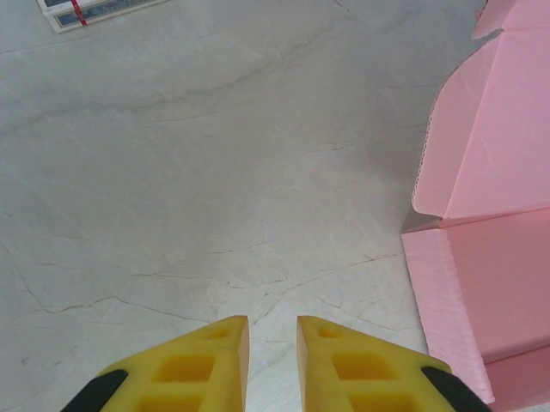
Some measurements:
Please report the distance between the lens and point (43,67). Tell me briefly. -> 20.7 centimetres.
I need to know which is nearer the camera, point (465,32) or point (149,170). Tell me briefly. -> Going with point (149,170).
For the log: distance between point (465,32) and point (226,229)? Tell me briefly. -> approx 25.0 centimetres
